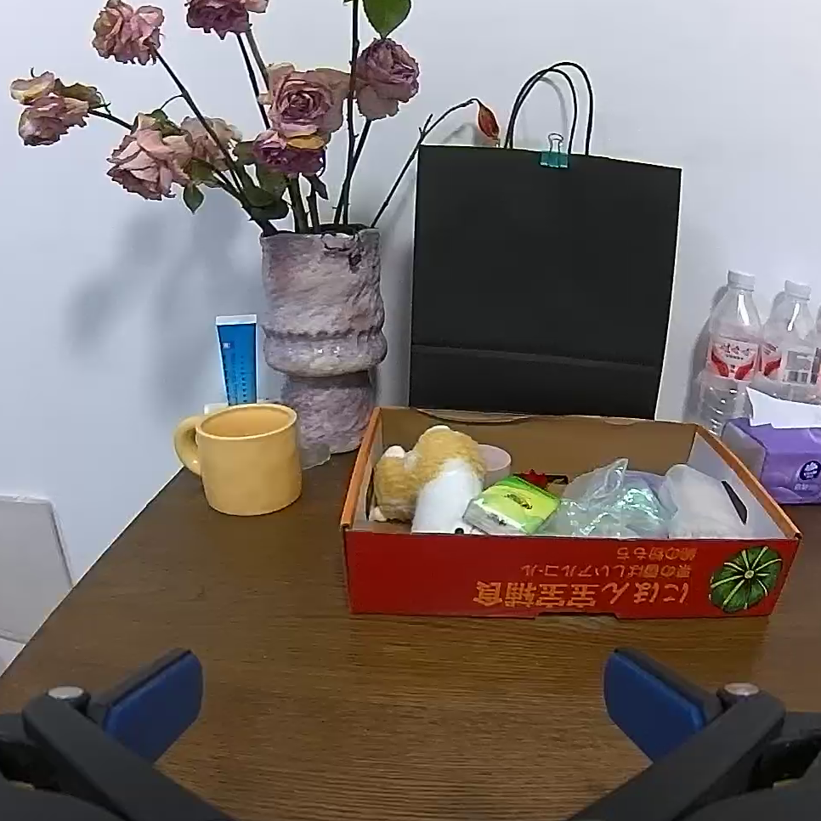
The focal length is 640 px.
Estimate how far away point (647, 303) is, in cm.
56.2
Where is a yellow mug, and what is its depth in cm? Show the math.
Location: (246, 459)
Edge pixels: (199, 464), (299, 456)
Size in the image = √((299 − 199)² + (464 − 456)²) = 100 px
True size ≈ 9.2 cm
Depth = focal length × true size / size in the image = 640 × 9.2 / 100 = 58.9 cm
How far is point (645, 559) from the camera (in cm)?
40.5
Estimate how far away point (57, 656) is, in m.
0.386
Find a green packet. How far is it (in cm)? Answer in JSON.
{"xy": [513, 506], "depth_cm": 44.8}
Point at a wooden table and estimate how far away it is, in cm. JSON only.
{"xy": [326, 676], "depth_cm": 38.7}
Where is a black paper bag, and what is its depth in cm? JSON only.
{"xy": [543, 285], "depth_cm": 57.1}
